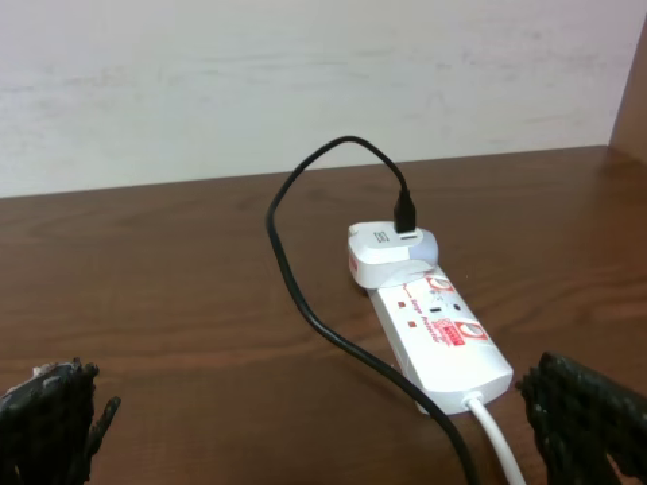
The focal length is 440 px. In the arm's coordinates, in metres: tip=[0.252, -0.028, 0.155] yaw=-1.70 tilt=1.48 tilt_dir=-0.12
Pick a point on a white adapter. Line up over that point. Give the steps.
White adapter: pixel (387, 252)
Where the gripper would land: below the picture
Gap right in the picture ≈ 0.059 m
Gap up in the picture ≈ 0.226 m
Picture right, in the arm's axes = (cos(yaw), sin(yaw)) = (cos(-1.70), sin(-1.70)) = (-0.129, -0.992)
Picture up, in the arm's axes = (-sin(yaw), cos(yaw)) = (0.992, -0.129)
Move = gap right * picture right + gap up * picture up = 0.059 * (-0.129, -0.992) + 0.226 * (0.992, -0.129) = (0.217, -0.088) m
New position = tip + move = (0.252, -0.028) + (0.217, -0.088) = (0.469, -0.116) m
Distance to move = sqrt(0.217^2 + (-0.088)^2) = 0.234 m
Lined up to begin with (within 0.02 m)? 0.234 >= 0.02, so no
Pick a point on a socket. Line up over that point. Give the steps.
Socket: pixel (446, 337)
Where the gripper would land: below the picture
Gap right in the picture ≈ 0.091 m
Gap up in the picture ≈ 0.162 m
Picture right, in the arm's axes = (cos(yaw), sin(yaw)) = (cos(-1.70), sin(-1.70)) = (-0.129, -0.992)
Picture up, in the arm's axes = (-sin(yaw), cos(yaw)) = (0.992, -0.129)
Move = gap right * picture right + gap up * picture up = 0.091 * (-0.129, -0.992) + 0.162 * (0.992, -0.129) = (0.149, -0.111) m
New position = tip + move = (0.252, -0.028) + (0.149, -0.111) = (0.401, -0.139) m
Distance to move = sqrt(0.149^2 + (-0.111)^2) = 0.186 m
Lined up to begin with (within 0.02 m)? 0.186 >= 0.02, so no
